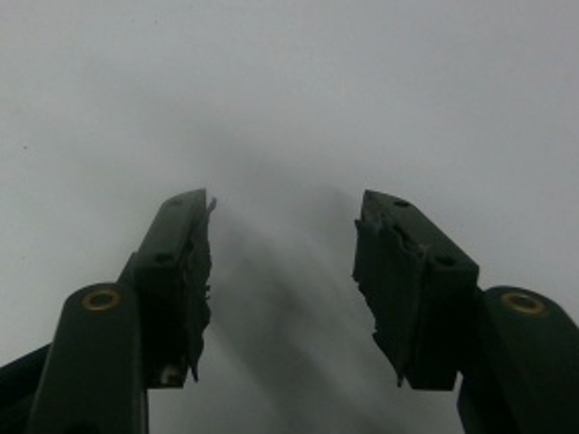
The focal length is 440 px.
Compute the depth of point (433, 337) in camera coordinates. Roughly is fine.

Somewhere near 76mm.

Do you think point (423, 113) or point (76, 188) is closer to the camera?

That's point (76, 188).

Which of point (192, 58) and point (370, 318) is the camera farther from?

Point (192, 58), by depth.

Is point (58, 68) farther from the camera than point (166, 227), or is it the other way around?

Probably point (58, 68).

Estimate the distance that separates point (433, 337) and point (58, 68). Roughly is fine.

That's roughly 137mm.

